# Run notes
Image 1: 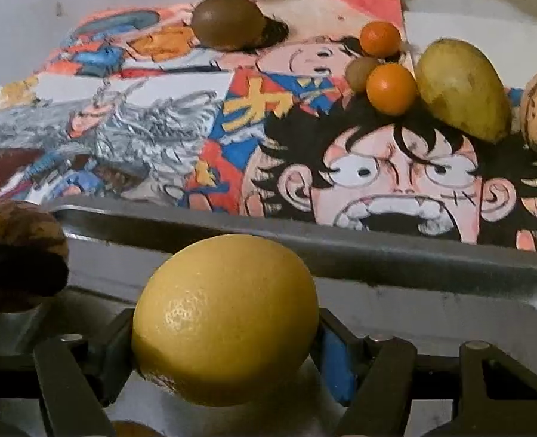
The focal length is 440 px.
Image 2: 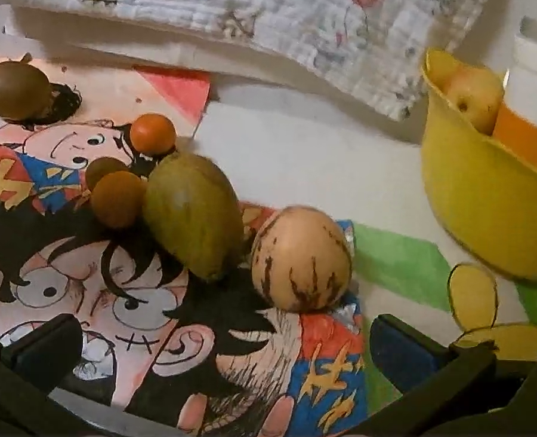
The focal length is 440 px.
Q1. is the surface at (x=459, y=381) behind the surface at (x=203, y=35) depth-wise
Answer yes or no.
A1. No

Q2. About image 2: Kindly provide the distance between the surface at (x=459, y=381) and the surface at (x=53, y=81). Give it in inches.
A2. 17.0 in

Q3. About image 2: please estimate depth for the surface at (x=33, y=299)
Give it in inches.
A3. 8.1 in

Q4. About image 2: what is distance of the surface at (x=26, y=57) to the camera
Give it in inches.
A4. 15.7 in

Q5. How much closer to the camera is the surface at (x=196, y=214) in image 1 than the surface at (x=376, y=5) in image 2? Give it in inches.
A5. 3.8 in

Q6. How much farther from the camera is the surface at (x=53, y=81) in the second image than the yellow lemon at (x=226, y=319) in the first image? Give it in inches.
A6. 10.9 in

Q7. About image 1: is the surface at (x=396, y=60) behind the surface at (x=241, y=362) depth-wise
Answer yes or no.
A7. Yes

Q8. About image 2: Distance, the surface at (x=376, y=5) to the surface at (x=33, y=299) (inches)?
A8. 12.4 in

